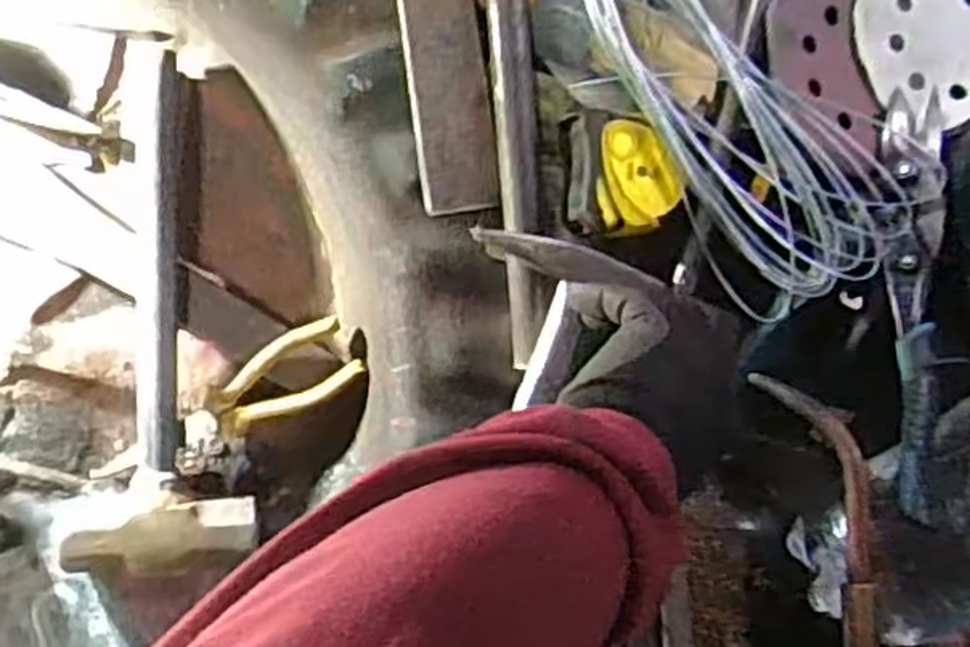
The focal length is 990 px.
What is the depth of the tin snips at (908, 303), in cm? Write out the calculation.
Opposite edges: (911, 102), (919, 523)
Physical span ≈ 22.2 cm
Apparent span = √((919 − 911)² + (523 − 102)²) = 421 px
Distance from the camera = focal length × physical span / apparent span = 990 × 22.2 / 421 = 52.2 cm
